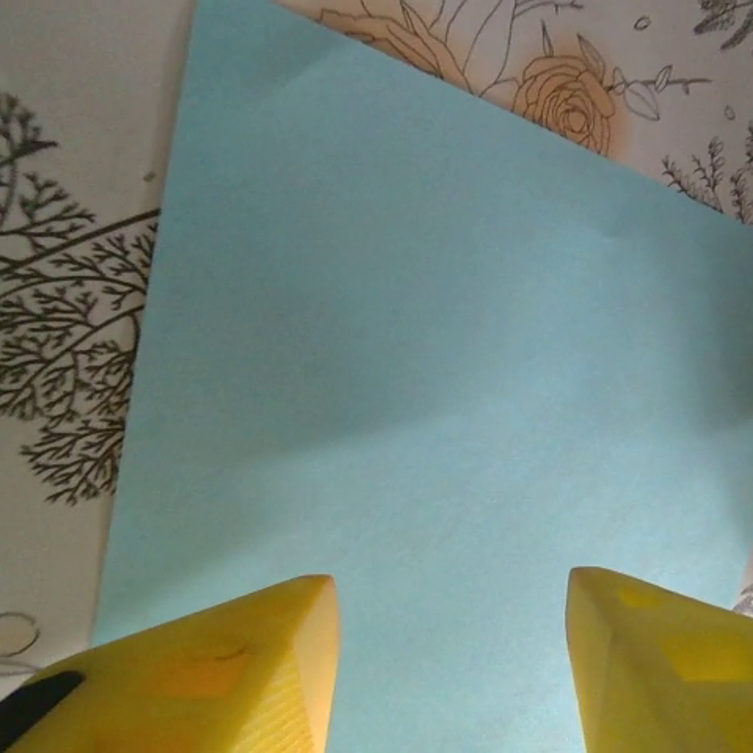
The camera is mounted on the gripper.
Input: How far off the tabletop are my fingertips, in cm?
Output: about 2.9 cm
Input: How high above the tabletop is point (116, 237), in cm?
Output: about 0.0 cm
